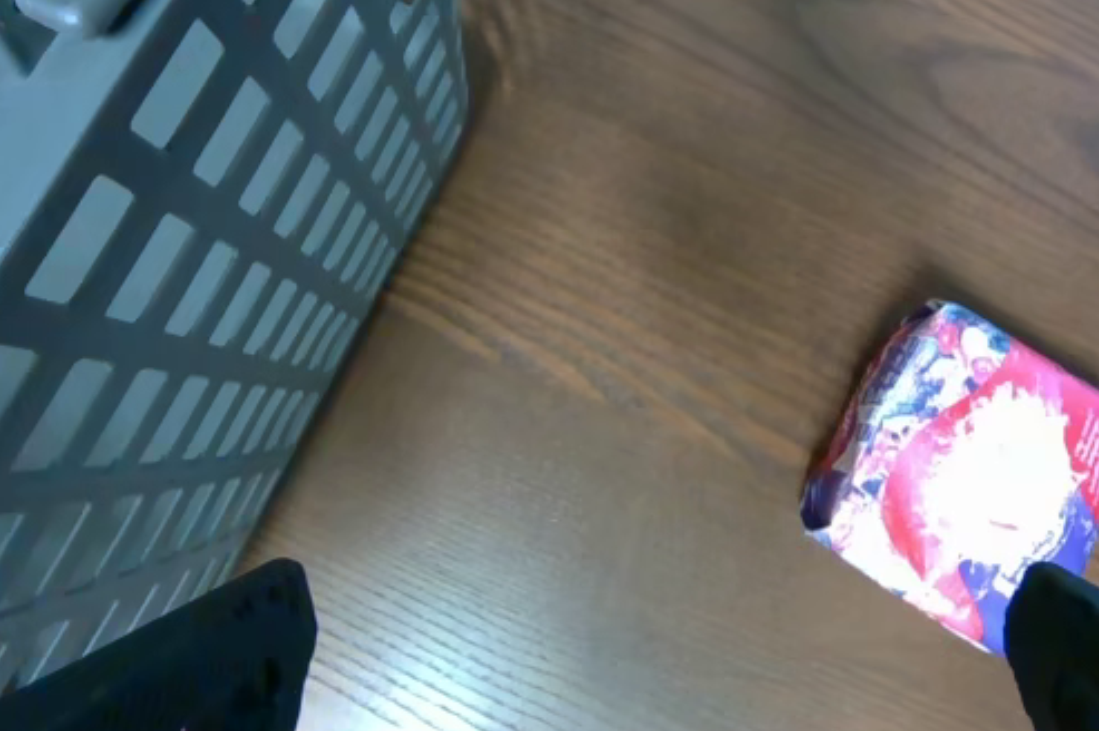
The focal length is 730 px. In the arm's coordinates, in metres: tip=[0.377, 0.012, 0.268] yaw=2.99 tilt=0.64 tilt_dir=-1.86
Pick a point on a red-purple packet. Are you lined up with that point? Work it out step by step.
Red-purple packet: at (968, 480)
Going straight down, the gripper lands at: (598, 509)
Gap right in the picture ≈ 0.162 m
Gap up in the picture ≈ 0.016 m
Picture right, in the arm's axes = (cos(yaw), sin(yaw)) = (cos(2.99), sin(2.99)) = (-0.989, 0.151)
Picture up, in the arm's axes = (-sin(yaw), cos(yaw)) = (-0.151, -0.989)
Move = gap right × picture right + gap up × picture up = 0.162 × (-0.989, 0.151) + 0.016 × (-0.151, -0.989) = (-0.163, 0.009) m
Target = tip + move = (0.377, 0.012) + (-0.163, 0.009) = (0.214, 0.021) m
Length of the move = √((-0.163)² + 0.009²) = 0.163 m
Lined up (within 0.02 m)? 0.163 ≥ 0.02, so no
